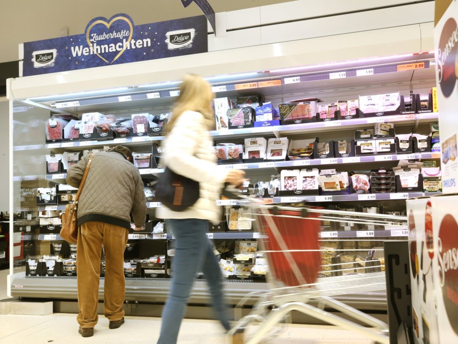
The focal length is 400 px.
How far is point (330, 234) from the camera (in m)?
3.178
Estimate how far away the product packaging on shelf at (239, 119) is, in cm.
354.5
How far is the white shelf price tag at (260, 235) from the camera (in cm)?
191.5
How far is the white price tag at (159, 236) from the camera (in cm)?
367.4
